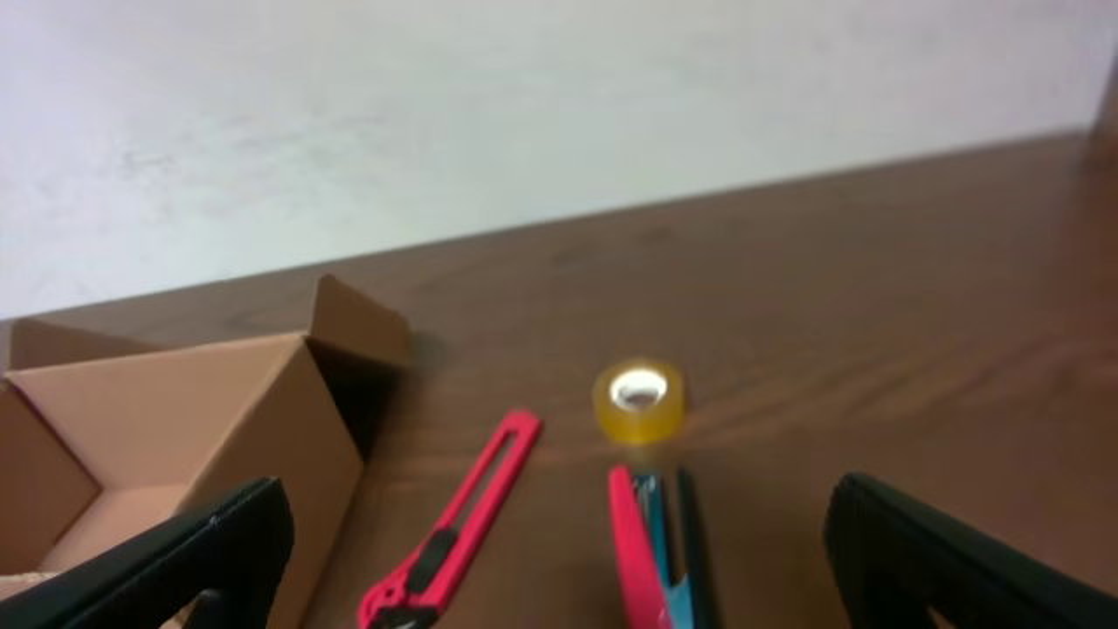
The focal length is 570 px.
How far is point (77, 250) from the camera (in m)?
0.621
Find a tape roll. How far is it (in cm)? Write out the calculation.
Position in the image: (638, 387)
Edge pixels: (594, 401), (683, 401)
Span in pixels = 683 − 594 = 89 px
Real span ≈ 5.2 cm
Distance from the camera = focal length × real span / span in pixels = 570 × 5.2 / 89 = 33.3 cm
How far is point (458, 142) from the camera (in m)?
0.568
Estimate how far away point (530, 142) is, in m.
0.570
